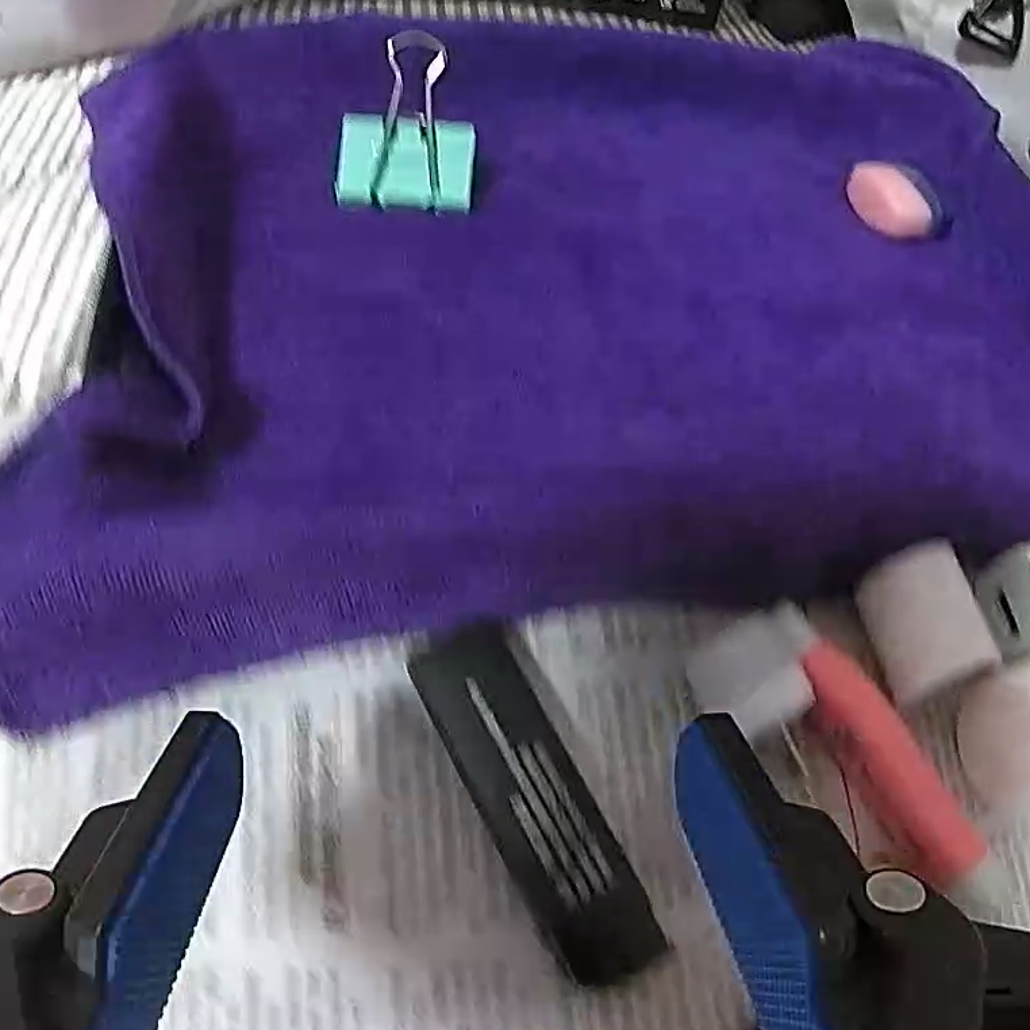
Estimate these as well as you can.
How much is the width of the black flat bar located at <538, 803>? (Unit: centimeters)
Approximately 2 centimeters
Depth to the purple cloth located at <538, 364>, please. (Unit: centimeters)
Approximately 22 centimeters
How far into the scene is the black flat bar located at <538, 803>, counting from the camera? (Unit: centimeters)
Approximately 15 centimeters
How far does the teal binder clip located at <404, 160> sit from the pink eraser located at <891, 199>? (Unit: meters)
Approximately 0.18 meters
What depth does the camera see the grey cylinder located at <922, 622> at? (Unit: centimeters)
Approximately 17 centimeters
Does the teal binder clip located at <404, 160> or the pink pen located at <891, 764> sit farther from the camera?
The teal binder clip
